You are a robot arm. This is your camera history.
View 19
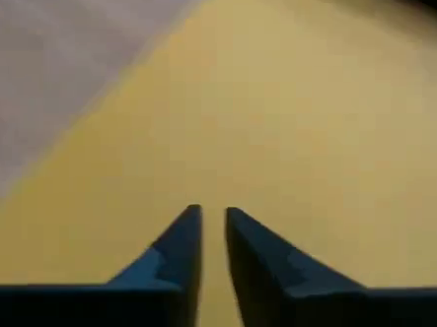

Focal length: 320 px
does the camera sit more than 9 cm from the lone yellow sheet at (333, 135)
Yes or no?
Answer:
yes
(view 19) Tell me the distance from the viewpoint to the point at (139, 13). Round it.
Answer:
around 20 cm
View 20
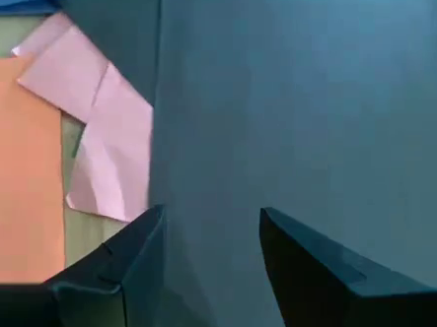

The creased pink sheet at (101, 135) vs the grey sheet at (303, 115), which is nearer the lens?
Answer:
the creased pink sheet
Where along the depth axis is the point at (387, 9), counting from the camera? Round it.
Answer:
around 27 cm
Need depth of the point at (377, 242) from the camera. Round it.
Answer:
around 20 cm
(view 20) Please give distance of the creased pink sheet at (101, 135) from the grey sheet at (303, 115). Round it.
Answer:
around 13 cm
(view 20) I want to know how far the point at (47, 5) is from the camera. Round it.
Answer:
around 20 cm
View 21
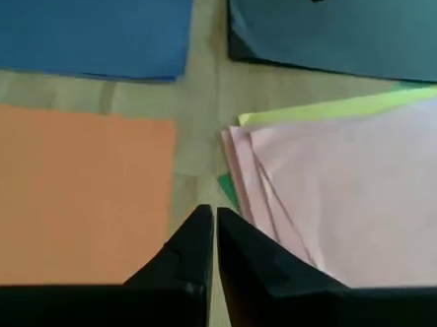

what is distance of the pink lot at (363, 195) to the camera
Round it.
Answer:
around 27 cm
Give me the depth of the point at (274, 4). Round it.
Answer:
around 35 cm
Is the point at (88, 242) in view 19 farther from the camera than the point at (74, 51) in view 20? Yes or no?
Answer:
no
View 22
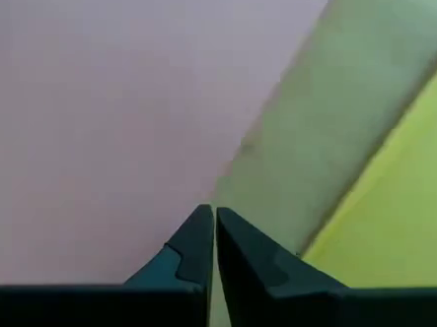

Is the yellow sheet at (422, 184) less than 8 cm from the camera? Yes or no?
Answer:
no
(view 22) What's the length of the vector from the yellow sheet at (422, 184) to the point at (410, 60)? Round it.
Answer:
around 5 cm
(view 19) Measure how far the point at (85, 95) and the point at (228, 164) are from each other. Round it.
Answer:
around 9 cm
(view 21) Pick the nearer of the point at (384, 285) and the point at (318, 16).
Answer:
the point at (384, 285)
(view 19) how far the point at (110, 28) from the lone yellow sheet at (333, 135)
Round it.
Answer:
around 15 cm
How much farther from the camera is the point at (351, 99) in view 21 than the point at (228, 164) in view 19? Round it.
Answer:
13 cm
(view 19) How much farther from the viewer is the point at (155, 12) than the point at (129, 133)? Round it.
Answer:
around 3 cm
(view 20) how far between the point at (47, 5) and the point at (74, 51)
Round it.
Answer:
around 4 cm
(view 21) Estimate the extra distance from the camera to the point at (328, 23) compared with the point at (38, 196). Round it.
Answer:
around 14 cm
